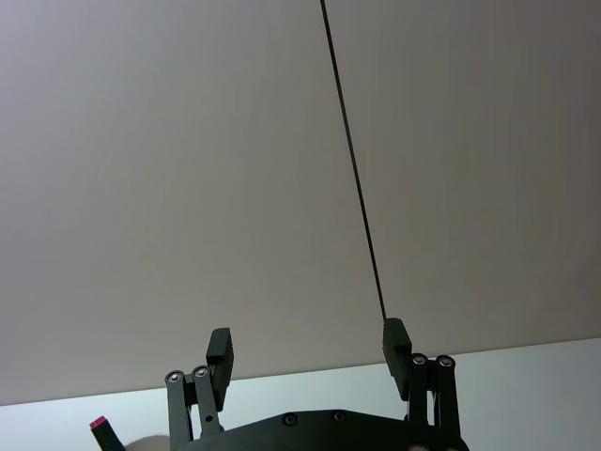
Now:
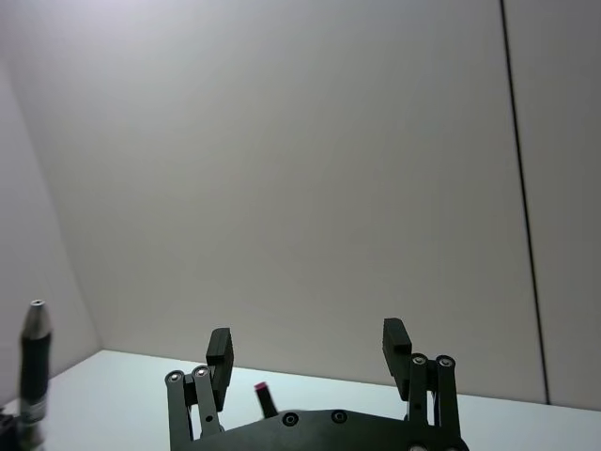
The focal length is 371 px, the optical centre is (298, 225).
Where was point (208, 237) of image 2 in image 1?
[21, 249]
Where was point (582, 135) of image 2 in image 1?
[397, 118]
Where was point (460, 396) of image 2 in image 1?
[321, 373]
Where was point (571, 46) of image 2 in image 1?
[381, 35]
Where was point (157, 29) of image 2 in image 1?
out of view
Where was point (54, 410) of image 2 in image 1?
out of view
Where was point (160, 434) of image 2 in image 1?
out of view
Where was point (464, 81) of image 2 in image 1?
[293, 63]
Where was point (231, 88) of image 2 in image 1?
[24, 61]
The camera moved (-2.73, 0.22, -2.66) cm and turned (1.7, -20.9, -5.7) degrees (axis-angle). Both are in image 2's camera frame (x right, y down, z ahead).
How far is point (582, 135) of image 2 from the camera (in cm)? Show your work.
Match in image 1: (397, 118)
Lens distortion: small
Corrected for the turn = (397, 118) rotated by (-1.7, 20.9, 5.7) degrees = (577, 130)
Parallax in x = 577 - 582 = -5 px, too small to triangulate
Estimated depth ≈ 37.0 cm
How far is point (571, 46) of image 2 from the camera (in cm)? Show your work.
Match in image 1: (381, 35)
Lens distortion: small
Corrected for the turn = (381, 35) rotated by (-1.7, 20.9, 5.7) degrees = (563, 34)
Parallax in y = 34 - 46 = -12 px
Pixels from centre = 34 - 225 = -191 px
Depth = (focal length × move down - pixels from centre × move ahead) / parallax = (371 × 0.22 - (-191) × (-2.66)) / (-12) = (81.62 - 508.06) / (-12) = -426.44 / (-12) = 35.5 cm
